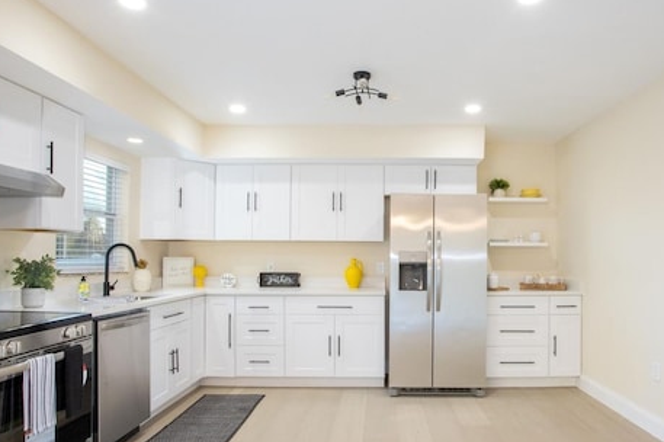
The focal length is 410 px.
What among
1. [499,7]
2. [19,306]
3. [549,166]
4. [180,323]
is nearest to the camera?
[499,7]

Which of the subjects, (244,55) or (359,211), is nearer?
(244,55)

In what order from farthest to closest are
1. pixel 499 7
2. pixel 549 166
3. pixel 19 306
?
pixel 549 166, pixel 19 306, pixel 499 7

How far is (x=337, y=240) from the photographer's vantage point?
4412 mm

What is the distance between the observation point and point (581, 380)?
3641mm

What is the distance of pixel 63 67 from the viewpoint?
2608 mm

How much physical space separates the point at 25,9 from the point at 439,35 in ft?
7.15

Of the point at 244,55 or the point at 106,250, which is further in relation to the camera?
the point at 106,250

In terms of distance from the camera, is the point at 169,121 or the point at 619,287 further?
the point at 169,121

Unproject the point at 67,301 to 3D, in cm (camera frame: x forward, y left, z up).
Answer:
(329, 192, -61)

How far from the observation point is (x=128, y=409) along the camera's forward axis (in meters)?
2.89

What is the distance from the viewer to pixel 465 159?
4049 mm

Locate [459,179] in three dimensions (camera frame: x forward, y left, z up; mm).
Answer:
(4227, -1346, 423)

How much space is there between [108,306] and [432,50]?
269cm

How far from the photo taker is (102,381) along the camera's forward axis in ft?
8.77

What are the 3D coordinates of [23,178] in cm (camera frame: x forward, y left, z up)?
(239, 157, 21)

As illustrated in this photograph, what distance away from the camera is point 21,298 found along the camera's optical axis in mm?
2869

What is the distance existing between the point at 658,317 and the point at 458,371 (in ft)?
5.50

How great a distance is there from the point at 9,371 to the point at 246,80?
2321 millimetres

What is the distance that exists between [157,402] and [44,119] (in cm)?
209

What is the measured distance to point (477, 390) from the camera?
3642 millimetres

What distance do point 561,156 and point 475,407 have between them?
2847 millimetres

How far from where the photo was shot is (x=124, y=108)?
10.4 feet
